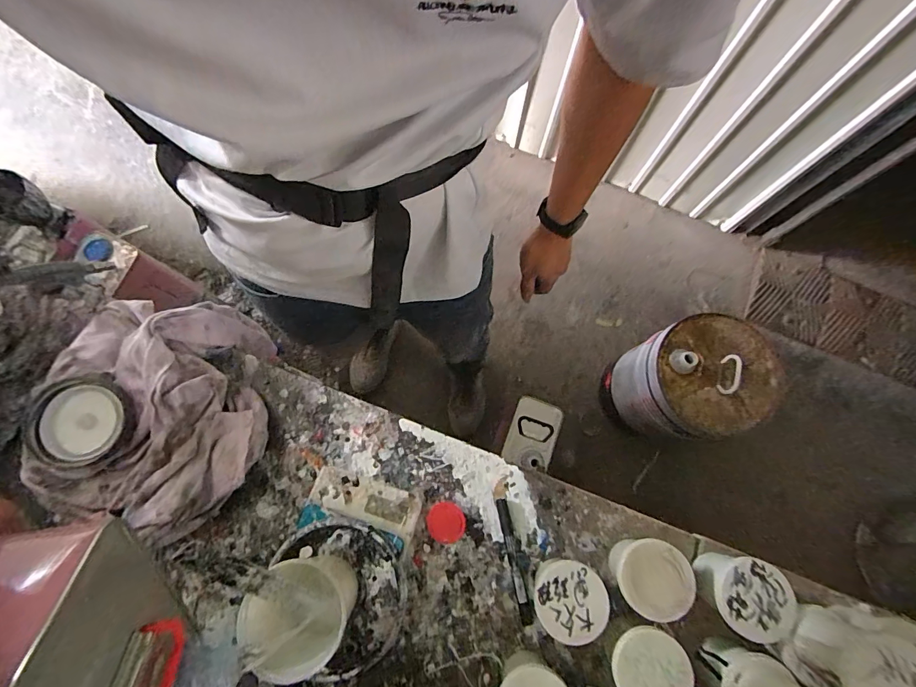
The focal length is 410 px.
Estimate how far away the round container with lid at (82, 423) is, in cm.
47.1
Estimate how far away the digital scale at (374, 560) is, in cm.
46.5
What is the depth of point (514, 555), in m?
0.473
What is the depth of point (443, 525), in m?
0.484
